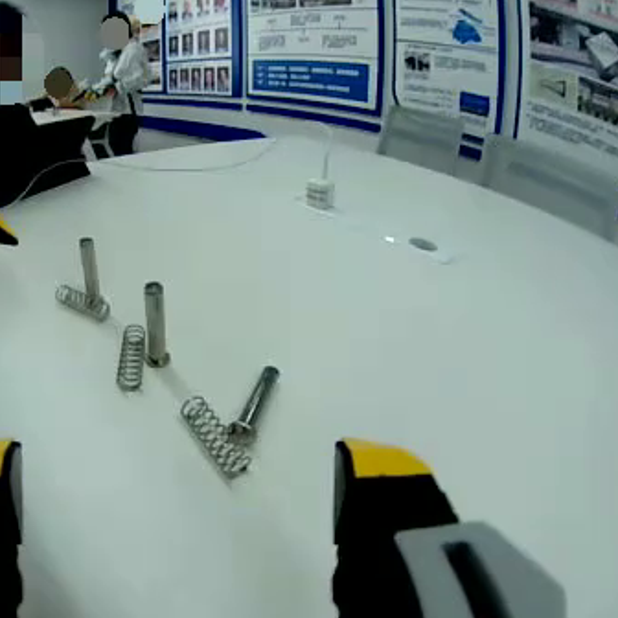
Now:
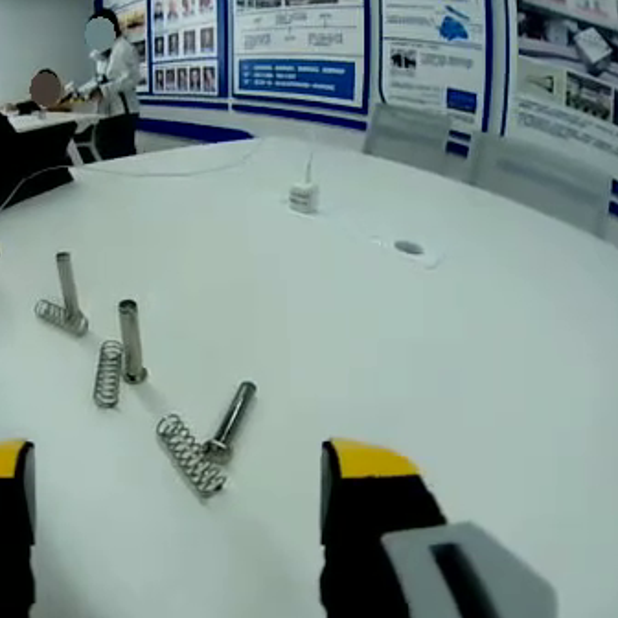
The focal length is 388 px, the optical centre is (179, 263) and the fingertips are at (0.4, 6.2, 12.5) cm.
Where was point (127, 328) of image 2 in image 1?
[152, 311]
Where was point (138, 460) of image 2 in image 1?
[161, 443]
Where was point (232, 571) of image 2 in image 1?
[254, 555]
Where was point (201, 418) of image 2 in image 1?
[224, 401]
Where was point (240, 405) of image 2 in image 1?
[262, 389]
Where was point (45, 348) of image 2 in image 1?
[65, 332]
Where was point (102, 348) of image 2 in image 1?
[124, 332]
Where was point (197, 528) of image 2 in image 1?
[217, 513]
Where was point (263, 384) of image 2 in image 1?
[284, 368]
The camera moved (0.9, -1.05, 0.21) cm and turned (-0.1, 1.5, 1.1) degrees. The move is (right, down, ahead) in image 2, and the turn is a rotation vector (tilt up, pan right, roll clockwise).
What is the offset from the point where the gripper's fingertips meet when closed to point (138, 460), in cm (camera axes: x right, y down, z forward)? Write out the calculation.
Same point in image 1: (161, 443)
Lens distortion: too large to triangulate
Depth ≈ 19.1 cm
Right of the camera ≈ -2.2 cm
Down from the camera ≈ 10.7 cm
From the fingertips = (right, down, depth) − fingertips = (-2.2, 10.7, 19.1) − (0.4, 6.2, 12.5) = (-2.6, 4.5, 6.6) cm
Between the fingers? no
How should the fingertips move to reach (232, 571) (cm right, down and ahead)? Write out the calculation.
Same point in image 1: (254, 555)
Lens distortion: too large to triangulate
Depth ≈ 13.1 cm
Right of the camera ≈ 2.3 cm
Down from the camera ≈ 13.6 cm
From the fingertips = (right, down, depth) − fingertips = (2.3, 13.6, 13.1) − (0.4, 6.2, 12.5) = (1.9, 7.4, 0.6) cm
Between the fingers? no
